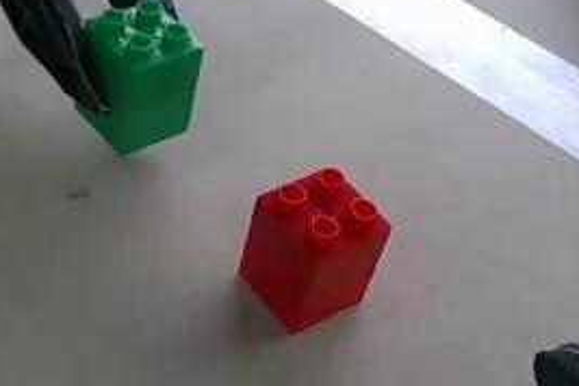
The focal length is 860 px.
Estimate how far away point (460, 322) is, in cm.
27.8
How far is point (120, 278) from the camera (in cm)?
27.8
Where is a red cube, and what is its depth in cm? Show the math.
Pixel: (315, 246)
Opposite edges: (257, 294), (367, 199)
Apparent size = sqrt((367 - 257)**2 + (294 - 199)**2) = 145 px
Physical size ~ 4.6 cm
Depth = focal length * physical size / apparent size = 860 * 4.6 / 145 = 27.3 cm
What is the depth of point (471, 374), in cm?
26.5
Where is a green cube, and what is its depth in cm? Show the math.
Pixel: (146, 50)
Opposite edges: (132, 152), (148, 1)
Apparent size = sqrt((148 - 132)**2 + (152 - 1)**2) = 152 px
Physical size ~ 5.2 cm
Depth = focal length * physical size / apparent size = 860 * 5.2 / 152 = 29.4 cm
